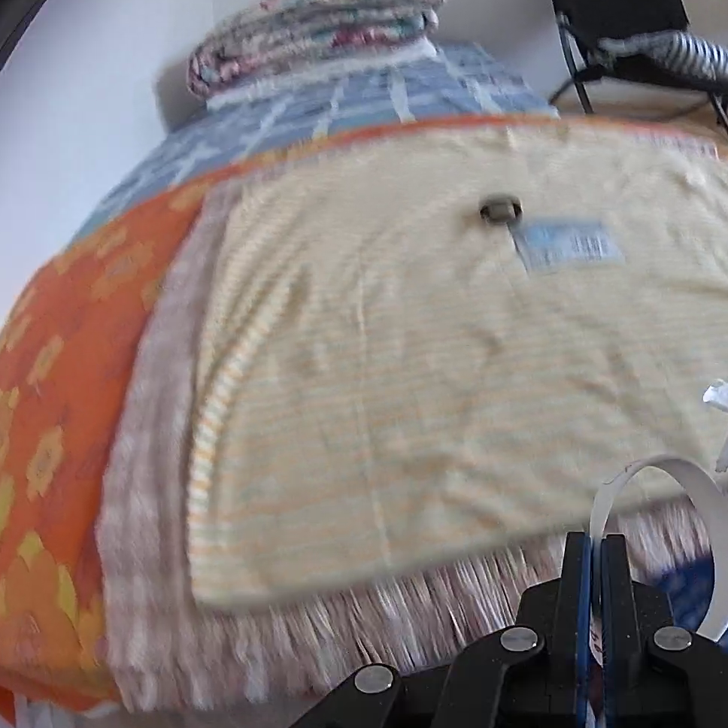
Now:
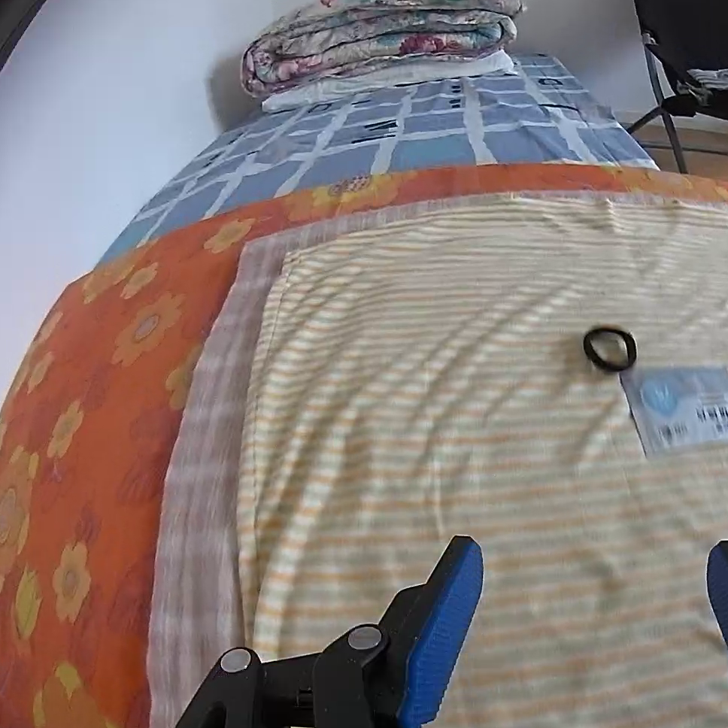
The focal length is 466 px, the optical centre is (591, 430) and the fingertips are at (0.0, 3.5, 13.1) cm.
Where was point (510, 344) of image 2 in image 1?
[421, 220]
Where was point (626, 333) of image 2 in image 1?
[513, 198]
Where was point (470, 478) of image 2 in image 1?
[386, 295]
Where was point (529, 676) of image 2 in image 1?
[424, 417]
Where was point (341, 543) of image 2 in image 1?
[283, 349]
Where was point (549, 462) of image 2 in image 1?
[449, 280]
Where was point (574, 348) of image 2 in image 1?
[473, 216]
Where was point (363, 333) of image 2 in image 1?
[306, 226]
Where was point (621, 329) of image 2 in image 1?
[509, 196]
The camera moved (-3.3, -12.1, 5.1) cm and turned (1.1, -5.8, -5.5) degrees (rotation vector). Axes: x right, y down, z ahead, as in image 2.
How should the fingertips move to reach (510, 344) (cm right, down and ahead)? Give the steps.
Same point in image 1: (421, 220)
Lens distortion: too large to triangulate
Depth by eye ~ 29.8 cm
Right of the camera ~ -5.3 cm
Down from the camera ~ -5.6 cm
From the fingertips = (right, down, depth) - fingertips = (-5.3, -5.6, 29.8) - (0.0, 3.5, 13.1) = (-5.3, -9.1, 16.7) cm
Is that point where the fingertips would close? no
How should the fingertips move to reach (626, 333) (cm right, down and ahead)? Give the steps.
Same point in image 1: (513, 198)
Lens distortion: too large to triangulate
Depth by eye ~ 30.9 cm
Right of the camera = (x - centre x) * depth / focal length = (626 - 591) * 30.9 / 466 = 2.3 cm
Down from the camera = (y - centre y) * depth / focal length = (333 - 430) * 30.9 / 466 = -6.4 cm
From the fingertips = (right, down, depth) - fingertips = (2.3, -6.4, 30.9) - (0.0, 3.5, 13.1) = (2.3, -9.9, 17.8) cm
Is that point where the fingertips would close? no
